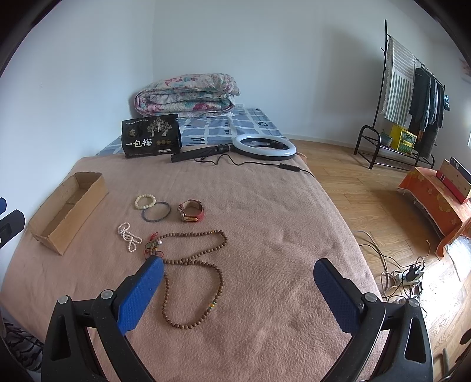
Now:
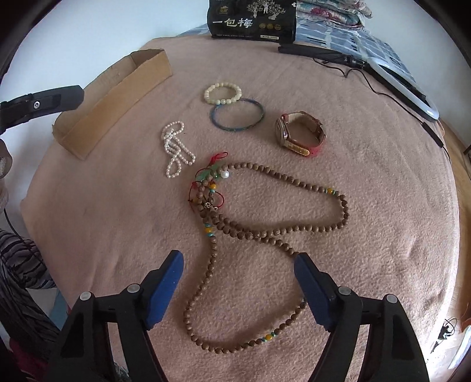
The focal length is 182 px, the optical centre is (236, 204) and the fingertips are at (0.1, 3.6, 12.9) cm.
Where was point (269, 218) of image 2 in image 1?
[187, 254]
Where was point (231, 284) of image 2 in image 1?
[180, 288]
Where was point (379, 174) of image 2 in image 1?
[242, 212]
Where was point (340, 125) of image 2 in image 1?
[213, 198]
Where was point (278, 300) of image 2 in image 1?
[207, 287]
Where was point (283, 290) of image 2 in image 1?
[208, 281]
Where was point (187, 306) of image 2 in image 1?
[162, 308]
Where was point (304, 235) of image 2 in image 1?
[207, 255]
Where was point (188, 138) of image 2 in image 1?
[134, 230]
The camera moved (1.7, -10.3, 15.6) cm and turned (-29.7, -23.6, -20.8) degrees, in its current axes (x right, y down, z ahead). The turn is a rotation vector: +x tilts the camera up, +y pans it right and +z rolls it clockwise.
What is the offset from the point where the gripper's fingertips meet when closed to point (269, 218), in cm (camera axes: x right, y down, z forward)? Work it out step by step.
In image 1: (187, 254)
Lens distortion: small
With the camera's turn undone = (187, 254) rotated by (29.7, 23.6, 20.8) degrees = (267, 152)
Parallax in y = 152 - 218 = -66 px
Pixels from centre = 152 - 204 = -52 px
Depth = (focal length × move down - pixels from centre × move ahead) / parallax = (182 × (-10.3) - (-52) × 15.6) / (-66) = (-1874.6 - (-811.2)) / (-66) = -1063.4 / (-66) = 16.1 cm
Right of the camera = (x - centre x) × depth / focal length = (269 - 236) × 16.1 / 182 = 2.9 cm
Down from the camera = (y - centre y) × depth / focal length = (218 - 204) × 16.1 / 182 = 1.2 cm
From the fingertips = (right, down, depth) - fingertips = (2.9, 1.2, 16.1) - (0.1, 3.6, 12.9) = (2.8, -2.4, 3.2) cm
If I closed now, would that point be between the fingertips? no
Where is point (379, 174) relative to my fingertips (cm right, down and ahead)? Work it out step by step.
In image 1: (242, 212)
Lens distortion: too large to triangulate
Depth ≈ 17.0 cm
Right of the camera ≈ 17.6 cm
Down from the camera ≈ -3.7 cm
From the fingertips = (right, down, depth) - fingertips = (17.6, -3.7, 17.0) - (0.1, 3.6, 12.9) = (17.5, -7.3, 4.1) cm
If I closed now, would that point be between the fingertips? no
